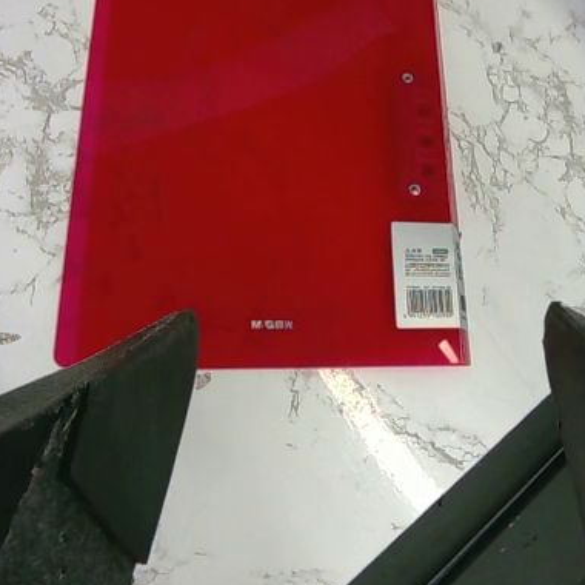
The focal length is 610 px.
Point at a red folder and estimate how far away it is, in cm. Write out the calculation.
Pixel: (262, 134)
Edges: (79, 137), (446, 145)
Size in the image = sqrt((446 - 79)^2 + (145 - 137)^2) = 367 px
Actual size: about 23.8 cm
Depth = focal length * actual size / size in the image = 610 * 23.8 / 367 = 39.6 cm
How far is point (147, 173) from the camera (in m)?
0.366
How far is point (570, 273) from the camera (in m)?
0.440
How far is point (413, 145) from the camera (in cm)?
42.2
